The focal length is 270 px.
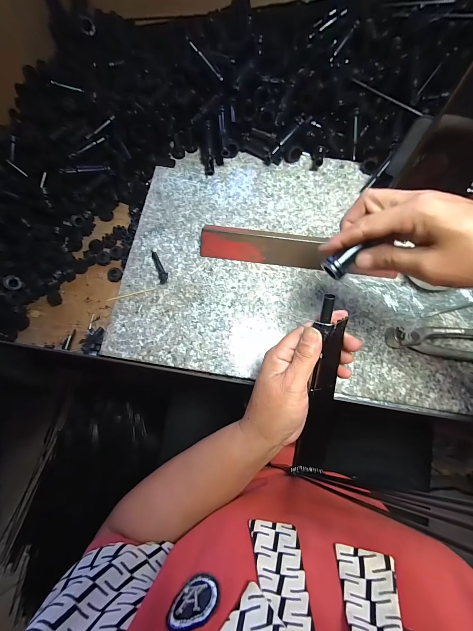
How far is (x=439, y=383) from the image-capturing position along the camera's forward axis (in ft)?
1.074

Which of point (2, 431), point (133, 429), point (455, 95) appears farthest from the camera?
point (2, 431)

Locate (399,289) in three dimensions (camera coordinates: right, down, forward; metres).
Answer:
(0.214, -0.034, 0.363)

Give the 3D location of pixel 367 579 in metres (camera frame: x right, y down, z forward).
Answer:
(0.095, 0.192, 0.197)

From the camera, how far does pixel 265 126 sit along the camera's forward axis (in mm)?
401

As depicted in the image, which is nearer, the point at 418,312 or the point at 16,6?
the point at 418,312

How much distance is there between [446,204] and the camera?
18.4 centimetres

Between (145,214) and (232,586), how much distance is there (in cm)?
40.8

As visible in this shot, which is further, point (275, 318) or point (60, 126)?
point (60, 126)

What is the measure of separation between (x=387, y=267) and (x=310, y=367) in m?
0.103

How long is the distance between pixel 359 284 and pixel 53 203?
17.27 inches

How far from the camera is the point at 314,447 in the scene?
48.4 centimetres

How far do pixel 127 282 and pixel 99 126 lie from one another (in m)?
0.248

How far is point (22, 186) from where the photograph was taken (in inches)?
14.46

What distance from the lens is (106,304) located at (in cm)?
37.0

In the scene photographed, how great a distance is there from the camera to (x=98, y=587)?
0.194 meters

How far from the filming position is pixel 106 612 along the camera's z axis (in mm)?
183

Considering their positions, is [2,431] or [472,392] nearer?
[472,392]

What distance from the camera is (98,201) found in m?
0.404

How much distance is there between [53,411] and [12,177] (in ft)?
3.214

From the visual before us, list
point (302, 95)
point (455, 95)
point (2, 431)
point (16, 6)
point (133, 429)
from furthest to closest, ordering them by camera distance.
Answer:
point (2, 431) > point (133, 429) > point (16, 6) > point (302, 95) > point (455, 95)

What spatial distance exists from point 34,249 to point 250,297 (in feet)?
0.960

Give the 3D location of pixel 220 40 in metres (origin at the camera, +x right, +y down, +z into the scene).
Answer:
(-0.024, -0.410, 0.413)
